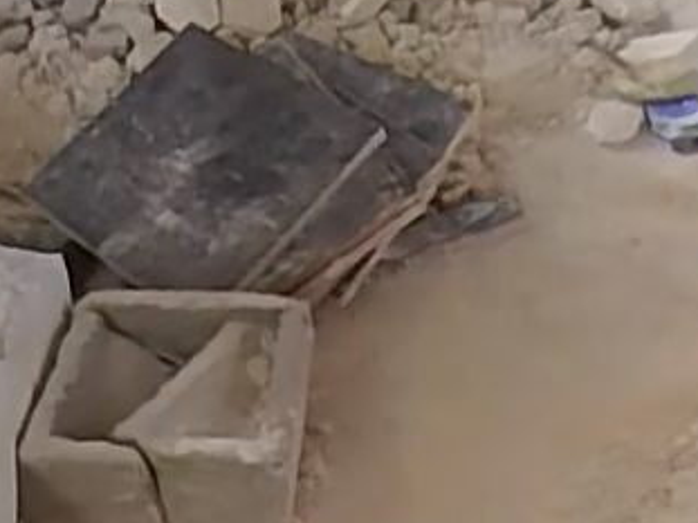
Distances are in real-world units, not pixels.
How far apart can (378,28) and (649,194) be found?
36.8 centimetres

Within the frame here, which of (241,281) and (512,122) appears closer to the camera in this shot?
(241,281)

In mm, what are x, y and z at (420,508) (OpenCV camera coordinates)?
(55, 190, 992)

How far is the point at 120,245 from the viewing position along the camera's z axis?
1.088 metres

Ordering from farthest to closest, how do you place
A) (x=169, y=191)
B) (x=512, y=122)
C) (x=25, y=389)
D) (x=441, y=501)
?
1. (x=512, y=122)
2. (x=169, y=191)
3. (x=441, y=501)
4. (x=25, y=389)

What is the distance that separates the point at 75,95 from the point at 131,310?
1.518 feet

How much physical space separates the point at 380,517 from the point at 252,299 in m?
0.199

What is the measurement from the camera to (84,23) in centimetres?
146.1

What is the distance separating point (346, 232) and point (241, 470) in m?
0.279

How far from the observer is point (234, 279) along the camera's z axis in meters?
1.078

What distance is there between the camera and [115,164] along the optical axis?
1.133 metres

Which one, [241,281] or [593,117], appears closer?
[241,281]

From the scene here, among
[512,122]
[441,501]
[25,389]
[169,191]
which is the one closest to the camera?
[25,389]

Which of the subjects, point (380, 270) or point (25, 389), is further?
point (380, 270)

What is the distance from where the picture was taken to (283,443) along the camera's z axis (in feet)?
2.960

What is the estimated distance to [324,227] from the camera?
3.579 feet

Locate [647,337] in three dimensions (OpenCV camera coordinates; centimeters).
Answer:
(26.5, 6.7, 114.8)

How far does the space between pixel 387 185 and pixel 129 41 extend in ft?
1.497

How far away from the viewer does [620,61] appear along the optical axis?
1.525 metres

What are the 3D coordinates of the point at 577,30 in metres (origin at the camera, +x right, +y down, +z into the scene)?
(0.279, -0.283, 1.561)

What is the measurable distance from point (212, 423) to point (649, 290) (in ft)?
1.552

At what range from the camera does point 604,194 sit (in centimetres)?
132.4

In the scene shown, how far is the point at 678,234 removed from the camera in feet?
4.184
